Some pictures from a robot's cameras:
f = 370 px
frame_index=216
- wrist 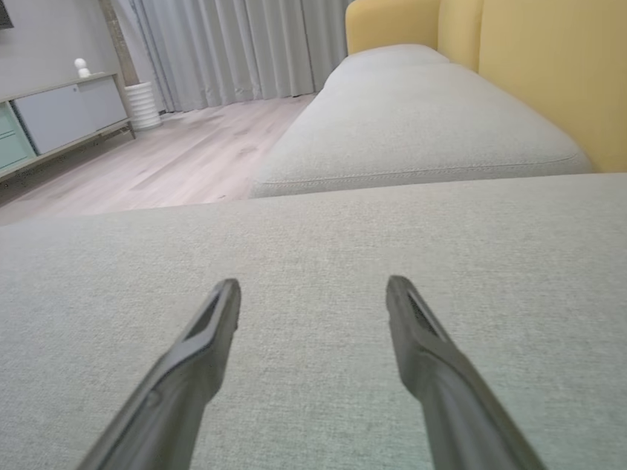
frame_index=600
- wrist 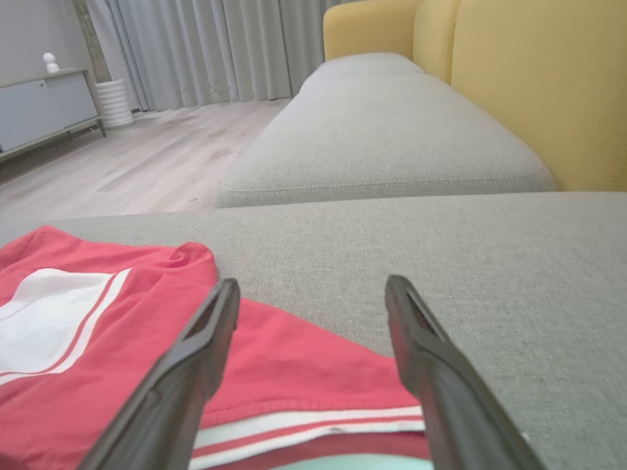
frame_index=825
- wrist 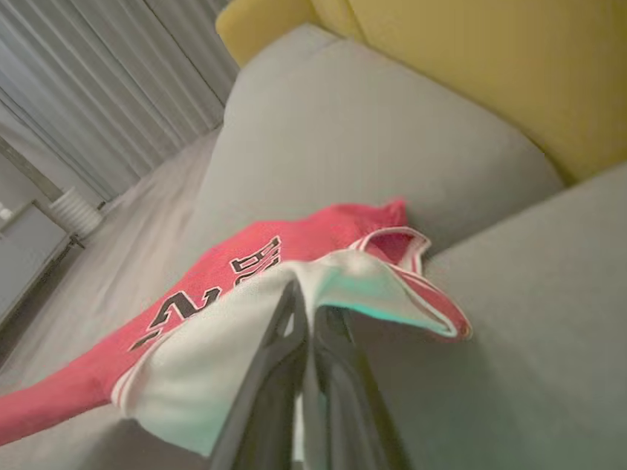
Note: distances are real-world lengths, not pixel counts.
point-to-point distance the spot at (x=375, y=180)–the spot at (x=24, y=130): 3.94m.
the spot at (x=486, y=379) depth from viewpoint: 0.19m.
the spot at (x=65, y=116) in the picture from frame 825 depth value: 3.29m.
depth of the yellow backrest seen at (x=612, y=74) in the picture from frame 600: 0.48m.
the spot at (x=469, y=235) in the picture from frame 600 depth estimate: 0.31m.
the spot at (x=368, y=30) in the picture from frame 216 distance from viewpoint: 2.58m.
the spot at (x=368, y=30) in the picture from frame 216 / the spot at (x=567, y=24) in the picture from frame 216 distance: 2.15m.
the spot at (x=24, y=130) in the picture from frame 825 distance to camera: 3.22m.
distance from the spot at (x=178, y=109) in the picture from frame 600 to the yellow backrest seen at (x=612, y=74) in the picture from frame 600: 3.91m.
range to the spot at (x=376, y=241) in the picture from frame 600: 0.31m.
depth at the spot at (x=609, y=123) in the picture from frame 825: 0.35m.
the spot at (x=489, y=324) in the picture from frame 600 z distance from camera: 0.22m.
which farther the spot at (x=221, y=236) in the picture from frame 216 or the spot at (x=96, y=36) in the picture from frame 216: The spot at (x=96, y=36) in the picture from frame 216.
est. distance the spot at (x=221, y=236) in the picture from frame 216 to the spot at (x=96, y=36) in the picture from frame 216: 3.54m.
